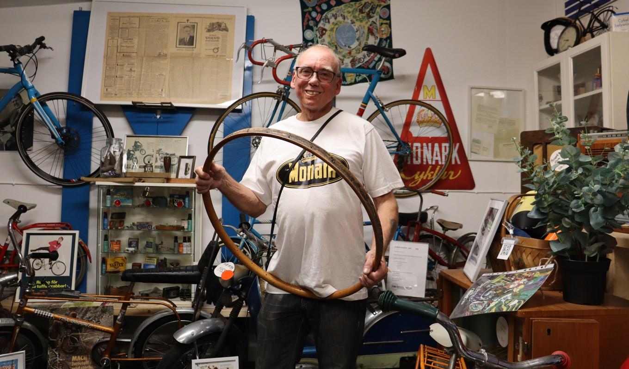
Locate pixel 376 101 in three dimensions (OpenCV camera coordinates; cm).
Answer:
(49, -66, 333)

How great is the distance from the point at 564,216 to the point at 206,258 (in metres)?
1.87

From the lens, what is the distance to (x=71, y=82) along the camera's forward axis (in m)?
3.32

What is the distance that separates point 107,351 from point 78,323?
24 centimetres

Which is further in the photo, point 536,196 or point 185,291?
point 185,291

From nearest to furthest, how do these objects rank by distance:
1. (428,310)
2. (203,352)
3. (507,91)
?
(428,310) → (203,352) → (507,91)

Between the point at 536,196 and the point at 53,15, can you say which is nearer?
the point at 536,196

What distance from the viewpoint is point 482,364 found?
3.37ft

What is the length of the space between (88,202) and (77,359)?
3.99 feet

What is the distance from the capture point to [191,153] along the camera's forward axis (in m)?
3.33

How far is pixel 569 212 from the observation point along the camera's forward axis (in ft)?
4.52

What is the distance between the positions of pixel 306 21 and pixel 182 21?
1.00 metres

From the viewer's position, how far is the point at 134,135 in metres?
3.26

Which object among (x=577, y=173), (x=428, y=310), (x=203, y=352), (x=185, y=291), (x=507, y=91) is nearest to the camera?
(x=428, y=310)

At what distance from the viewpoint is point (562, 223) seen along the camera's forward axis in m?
1.39

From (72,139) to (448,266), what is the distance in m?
3.05

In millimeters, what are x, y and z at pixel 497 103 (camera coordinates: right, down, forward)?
(1594, -709, 3641)

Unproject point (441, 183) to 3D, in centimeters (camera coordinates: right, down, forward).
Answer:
(108, -1, 355)

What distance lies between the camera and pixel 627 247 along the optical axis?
1.51 meters

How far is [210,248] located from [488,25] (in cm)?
302

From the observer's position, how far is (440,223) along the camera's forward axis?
3.28 meters

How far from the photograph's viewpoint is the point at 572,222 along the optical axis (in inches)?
54.3

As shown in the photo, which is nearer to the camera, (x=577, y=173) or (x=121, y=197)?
(x=577, y=173)
